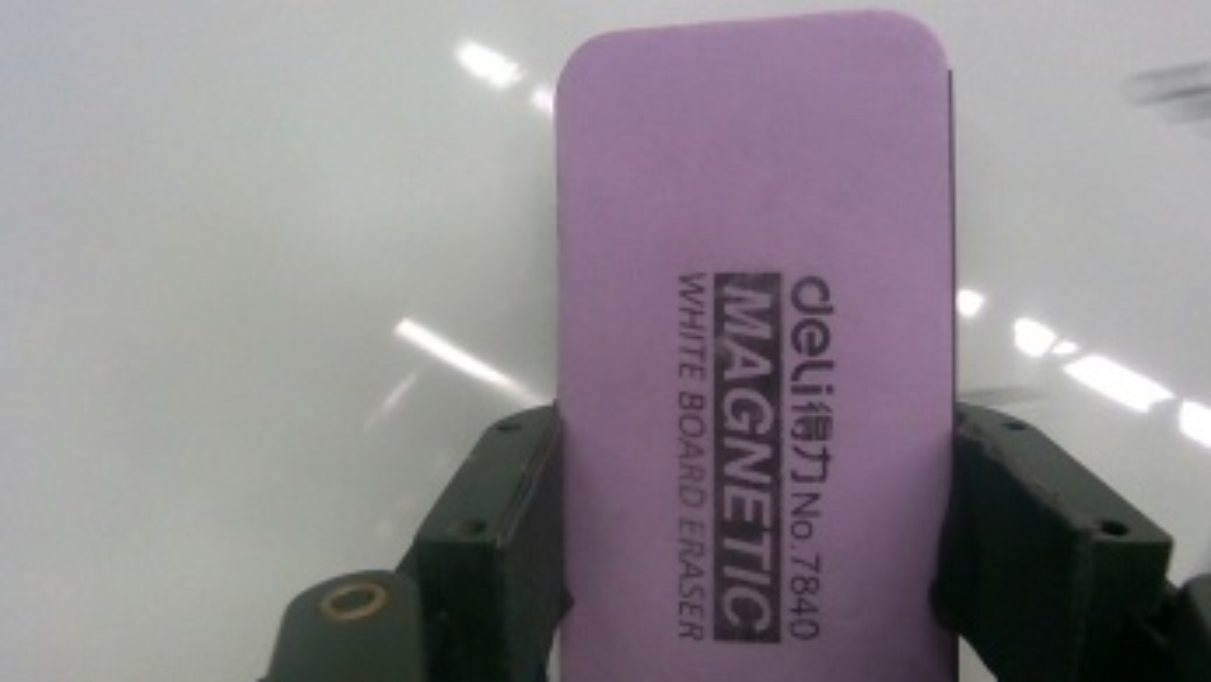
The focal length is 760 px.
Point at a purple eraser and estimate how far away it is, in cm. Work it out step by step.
Location: (754, 197)
Edges: (566, 428), (951, 426)
Size in the image = √((951 - 566)² + (428 - 426)²) = 385 px
Actual size ≈ 4.8 cm
Depth = focal length · actual size / size in the image = 760 · 4.8 / 385 = 9.5 cm
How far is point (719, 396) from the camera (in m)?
0.097
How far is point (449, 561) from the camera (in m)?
0.069
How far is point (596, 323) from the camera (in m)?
0.098
